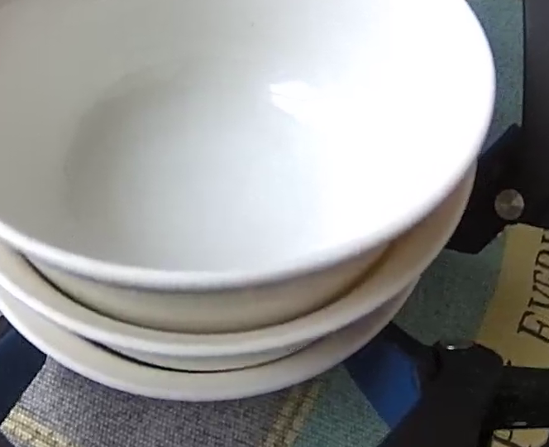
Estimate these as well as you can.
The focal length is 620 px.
How far is pixel (140,430) from me, looking through this camera? Roughly is fine. Answer: 16 cm
Range to pixel (331,30)? Roughly is fine. Answer: 14 cm
How much farther away does pixel (336,117) sit than pixel (6,283)? Roughly is fine. Answer: 5 cm
Which object has the greater depth, pixel (379,89) or pixel (259,91)? Answer: Pixel (259,91)
What is the direct line distance between pixel (336,117) and pixel (140,430)? Roughly is fine. Answer: 10 cm
Tell me how far into the scene pixel (274,200) sits, measured from the camera. Roughly is fine. Answer: 14 cm
